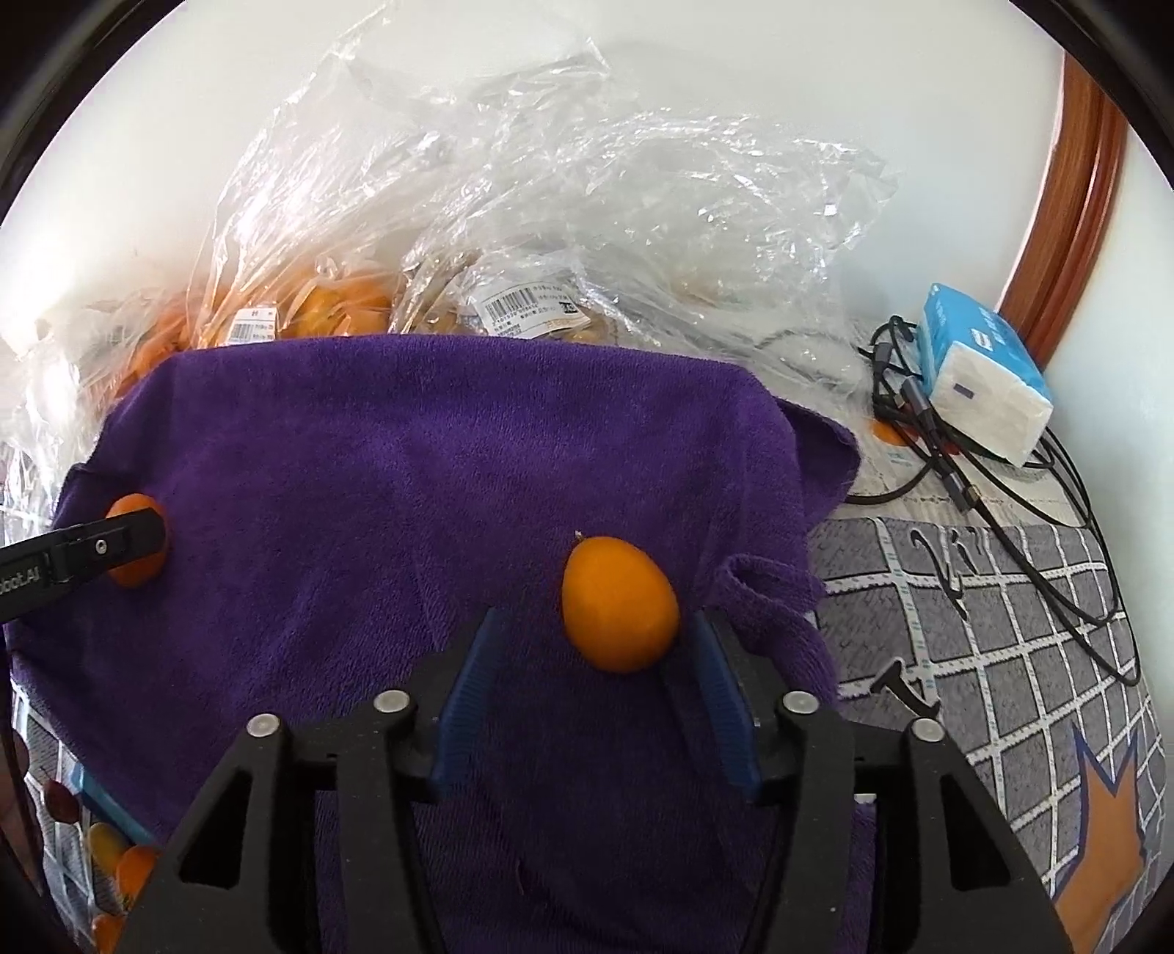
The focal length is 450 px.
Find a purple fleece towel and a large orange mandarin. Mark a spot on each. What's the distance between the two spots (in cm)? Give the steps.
Purple fleece towel: at (352, 494), depth ≈ 15.9 cm
Large orange mandarin: at (621, 617), depth ≈ 11.4 cm
Offset across the image ≈ 10.7 cm
Depth offset = 15.9 - 11.4 = 4.5 cm
Distance = √(offset across the image² + depth offset²) = √(10.7² + 4.5²) = 11.6 cm
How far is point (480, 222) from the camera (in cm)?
21.1
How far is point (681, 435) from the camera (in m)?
0.172
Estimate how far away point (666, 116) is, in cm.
16.8
